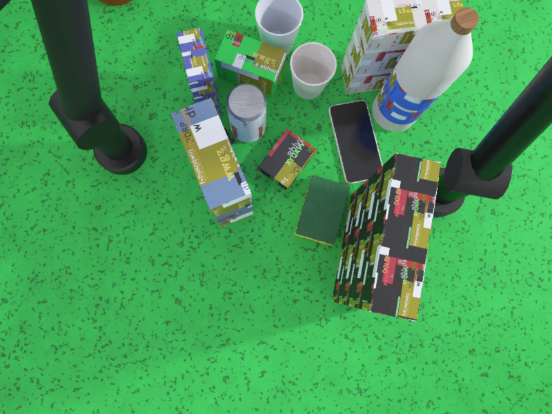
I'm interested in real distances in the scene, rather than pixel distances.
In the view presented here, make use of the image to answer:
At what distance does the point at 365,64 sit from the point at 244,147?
26.2 cm

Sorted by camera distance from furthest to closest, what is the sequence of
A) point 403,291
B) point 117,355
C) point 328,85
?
point 328,85 → point 117,355 → point 403,291

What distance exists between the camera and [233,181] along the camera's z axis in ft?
2.069

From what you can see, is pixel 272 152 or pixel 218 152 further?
pixel 272 152

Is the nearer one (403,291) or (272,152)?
(403,291)

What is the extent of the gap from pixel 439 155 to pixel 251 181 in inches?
14.32

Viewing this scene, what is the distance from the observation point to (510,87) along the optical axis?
0.893 m

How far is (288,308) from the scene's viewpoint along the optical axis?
80.8cm

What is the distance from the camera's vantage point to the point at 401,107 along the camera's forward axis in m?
0.766

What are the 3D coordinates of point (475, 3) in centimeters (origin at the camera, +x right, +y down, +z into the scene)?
(40.7, -41.6, 92.1)

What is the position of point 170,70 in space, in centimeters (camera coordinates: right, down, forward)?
(-20.5, -26.3, 87.3)

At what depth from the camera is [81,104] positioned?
58.5 cm

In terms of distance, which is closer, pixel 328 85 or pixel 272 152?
pixel 272 152

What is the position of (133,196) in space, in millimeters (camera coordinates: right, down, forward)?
(-262, -18, 830)

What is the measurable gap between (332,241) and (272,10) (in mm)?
438

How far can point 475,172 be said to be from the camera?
0.655 metres

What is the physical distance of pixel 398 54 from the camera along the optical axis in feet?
2.440

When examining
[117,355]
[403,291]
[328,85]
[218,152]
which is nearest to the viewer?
[403,291]

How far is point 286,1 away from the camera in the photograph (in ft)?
2.659

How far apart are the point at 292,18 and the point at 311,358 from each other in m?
0.618

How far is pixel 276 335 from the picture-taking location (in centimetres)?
79.9

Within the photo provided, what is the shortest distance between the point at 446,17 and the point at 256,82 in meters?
0.334

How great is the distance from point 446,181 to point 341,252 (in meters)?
0.219
